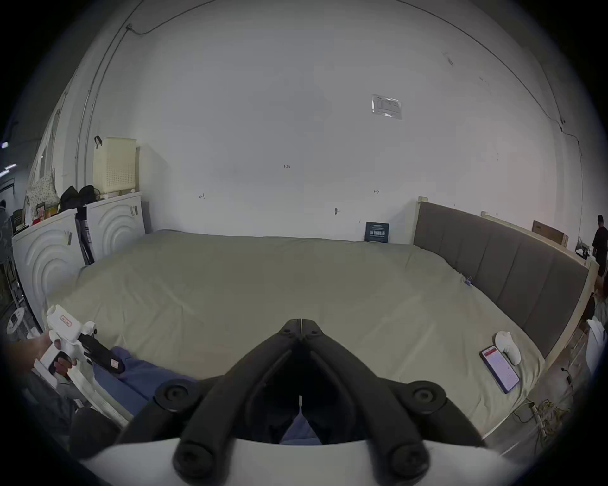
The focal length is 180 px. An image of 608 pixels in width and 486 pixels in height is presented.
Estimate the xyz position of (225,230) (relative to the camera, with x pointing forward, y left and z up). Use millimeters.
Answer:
(1237, 576, 95)

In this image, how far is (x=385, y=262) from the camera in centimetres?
80.0

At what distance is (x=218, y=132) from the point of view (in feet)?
3.35

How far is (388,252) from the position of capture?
3.148ft

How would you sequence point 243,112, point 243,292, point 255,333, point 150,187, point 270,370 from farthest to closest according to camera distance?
point 150,187, point 243,112, point 243,292, point 255,333, point 270,370

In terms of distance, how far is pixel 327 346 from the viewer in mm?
76

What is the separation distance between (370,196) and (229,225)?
39.43 inches

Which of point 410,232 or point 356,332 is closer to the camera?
point 356,332

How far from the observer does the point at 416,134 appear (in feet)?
3.17

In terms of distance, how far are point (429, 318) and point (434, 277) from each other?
0.28m

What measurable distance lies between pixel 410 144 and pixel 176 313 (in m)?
1.54

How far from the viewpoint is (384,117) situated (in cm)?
95.1

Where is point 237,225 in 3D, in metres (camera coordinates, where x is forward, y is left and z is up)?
(1.223, 0.472, 0.129)

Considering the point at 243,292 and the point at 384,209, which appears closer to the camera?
the point at 243,292

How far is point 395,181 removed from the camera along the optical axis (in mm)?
1090

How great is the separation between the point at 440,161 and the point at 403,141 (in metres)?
0.35

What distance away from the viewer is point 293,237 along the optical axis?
4.045ft

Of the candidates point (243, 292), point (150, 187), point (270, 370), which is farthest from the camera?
point (150, 187)

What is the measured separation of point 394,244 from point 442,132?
988mm

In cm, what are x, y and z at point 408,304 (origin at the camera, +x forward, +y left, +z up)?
(49.1, -33.5, -19.5)

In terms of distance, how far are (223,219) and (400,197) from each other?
1.27 metres

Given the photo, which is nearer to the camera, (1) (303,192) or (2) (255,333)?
(2) (255,333)

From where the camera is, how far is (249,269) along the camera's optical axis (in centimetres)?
70.0
